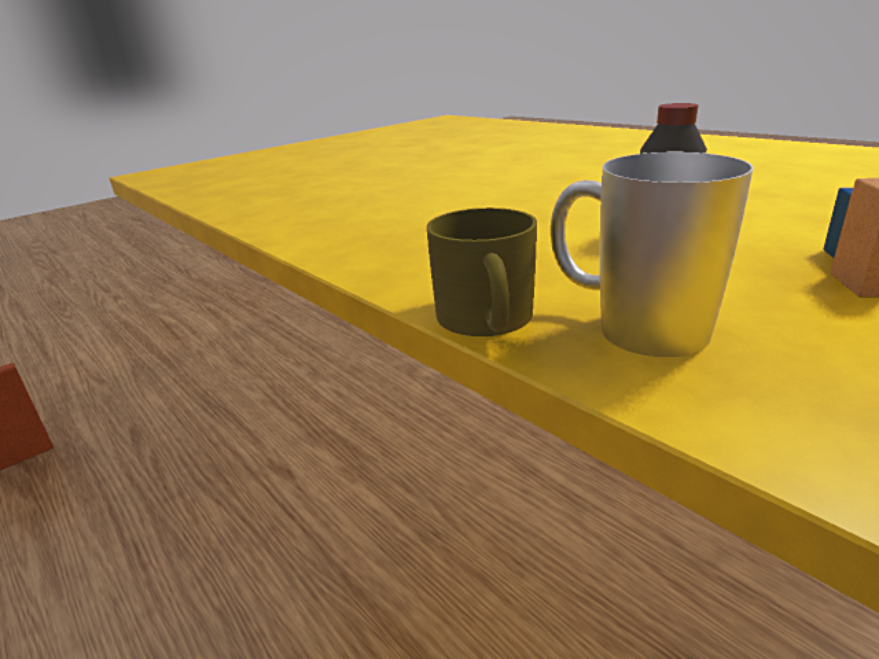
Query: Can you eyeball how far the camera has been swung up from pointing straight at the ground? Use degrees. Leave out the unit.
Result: 63
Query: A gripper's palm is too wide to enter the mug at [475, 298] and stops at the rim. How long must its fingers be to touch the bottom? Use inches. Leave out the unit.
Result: 2.5
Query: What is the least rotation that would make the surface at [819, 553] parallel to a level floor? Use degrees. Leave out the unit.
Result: 90
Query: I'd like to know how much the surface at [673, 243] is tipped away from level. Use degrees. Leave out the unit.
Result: 88
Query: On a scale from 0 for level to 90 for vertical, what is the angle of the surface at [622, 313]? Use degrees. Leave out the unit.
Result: 85
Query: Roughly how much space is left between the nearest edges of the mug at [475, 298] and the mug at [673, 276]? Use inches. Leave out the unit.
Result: 0.4
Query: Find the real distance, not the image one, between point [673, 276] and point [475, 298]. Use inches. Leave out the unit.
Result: 4.5
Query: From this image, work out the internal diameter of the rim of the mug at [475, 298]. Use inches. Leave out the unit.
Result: 2.6
